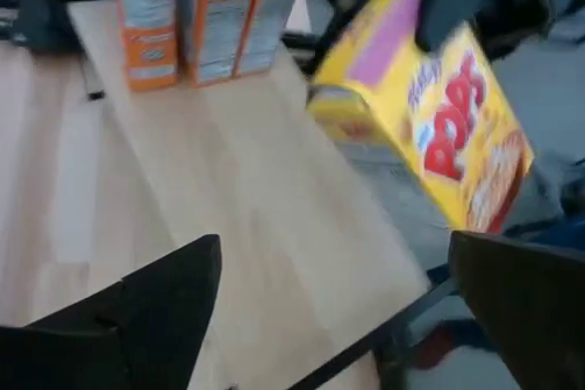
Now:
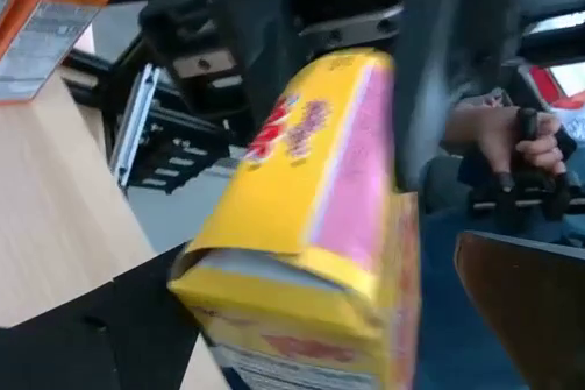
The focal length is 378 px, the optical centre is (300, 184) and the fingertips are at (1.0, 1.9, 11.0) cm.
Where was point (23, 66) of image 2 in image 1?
[260, 43]
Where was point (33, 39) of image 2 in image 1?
[262, 22]
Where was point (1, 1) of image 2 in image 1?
[244, 3]
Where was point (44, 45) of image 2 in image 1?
[269, 26]
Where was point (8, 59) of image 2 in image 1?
[251, 40]
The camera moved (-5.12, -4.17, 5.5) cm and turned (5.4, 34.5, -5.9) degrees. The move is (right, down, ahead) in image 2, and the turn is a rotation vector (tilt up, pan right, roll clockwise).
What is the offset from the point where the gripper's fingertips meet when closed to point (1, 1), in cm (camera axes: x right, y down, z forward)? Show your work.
Same point in image 1: (244, 3)
Lens distortion: small
Corrected for the turn = (244, 3) rotated by (-5.4, -34.5, 5.9) degrees = (-13, -23)
Shift in y = -23 - 1 = -24 px
Pixels from centre = -23 - 184 = -207 px
Depth = (focal length * move down - pixels from centre * move ahead) / shift = (378 * (-4.17) - (-207) * 5.5) / (-24) = (-1576.26 - (-1138.5)) / (-24) = -437.76 / (-24) = 18.2 cm
Right of the camera ≈ -14.6 cm
Down from the camera ≈ -9.0 cm
Offset = (right, down, depth) - fingertips = (-14.6, -9.0, 18.2) - (1.0, 1.9, 11.0) = (-15.6, -10.9, 7.2) cm
If I closed now, would that point be between the fingertips? no
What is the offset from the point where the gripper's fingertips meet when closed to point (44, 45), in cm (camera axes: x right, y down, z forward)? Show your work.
Same point in image 1: (269, 26)
Lens distortion: small
Corrected for the turn = (269, 26) rotated by (-5.4, -34.5, 5.9) degrees = (21, 16)
Shift in y = 16 - 45 = -29 px
Pixels from centre = 16 - 184 = -168 px
Depth = (focal length * move down - pixels from centre * move ahead) / shift = (378 * (-4.17) - (-168) * 5.5) / (-29) = (-1576.26 - (-924)) / (-29) = -652.26 / (-29) = 22.5 cm
Right of the camera ≈ -15.4 cm
Down from the camera ≈ -8.4 cm
Offset = (right, down, depth) - fingertips = (-15.4, -8.4, 22.5) - (1.0, 1.9, 11.0) = (-16.4, -10.3, 11.5) cm
If I closed now, would that point be between the fingertips? no
